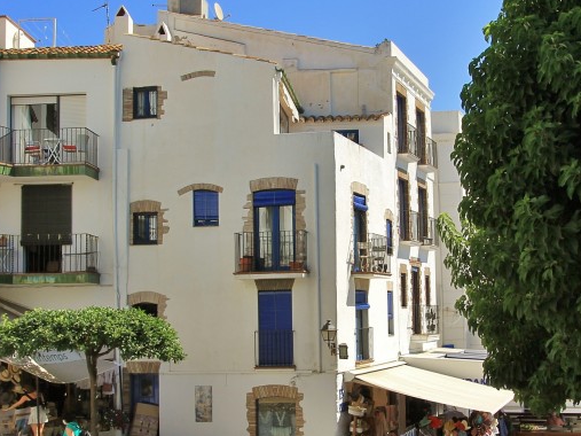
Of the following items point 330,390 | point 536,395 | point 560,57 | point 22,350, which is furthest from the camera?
point 330,390

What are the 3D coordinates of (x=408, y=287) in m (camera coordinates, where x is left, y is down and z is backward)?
(-3.65, 2.14, -30.46)

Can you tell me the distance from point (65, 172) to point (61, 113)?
6.14 feet

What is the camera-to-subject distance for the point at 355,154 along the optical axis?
26.0m

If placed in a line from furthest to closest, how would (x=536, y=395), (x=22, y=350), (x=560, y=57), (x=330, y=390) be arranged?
(x=330, y=390) > (x=22, y=350) > (x=536, y=395) > (x=560, y=57)

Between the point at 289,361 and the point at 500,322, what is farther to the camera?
the point at 289,361

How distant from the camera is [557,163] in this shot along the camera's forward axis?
35.9 feet

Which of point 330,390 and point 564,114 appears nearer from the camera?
point 564,114

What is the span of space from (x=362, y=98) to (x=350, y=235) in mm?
6767

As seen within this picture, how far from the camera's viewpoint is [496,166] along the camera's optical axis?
11955 millimetres

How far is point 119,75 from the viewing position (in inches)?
1028

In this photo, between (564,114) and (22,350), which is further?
(22,350)

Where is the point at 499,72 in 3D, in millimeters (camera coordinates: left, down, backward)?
(-2497, -1735, -11766)

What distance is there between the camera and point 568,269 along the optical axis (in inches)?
426

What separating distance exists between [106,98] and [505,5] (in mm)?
15471

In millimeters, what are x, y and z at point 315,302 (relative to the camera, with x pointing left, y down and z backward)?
(-623, 2067, -24282)

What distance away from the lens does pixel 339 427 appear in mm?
23773

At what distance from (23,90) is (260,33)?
890 cm

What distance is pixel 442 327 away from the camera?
38044mm

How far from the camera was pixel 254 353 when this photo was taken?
2448cm

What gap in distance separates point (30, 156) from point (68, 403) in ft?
20.9

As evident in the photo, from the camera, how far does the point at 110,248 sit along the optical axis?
1019 inches

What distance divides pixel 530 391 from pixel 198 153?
1279 cm
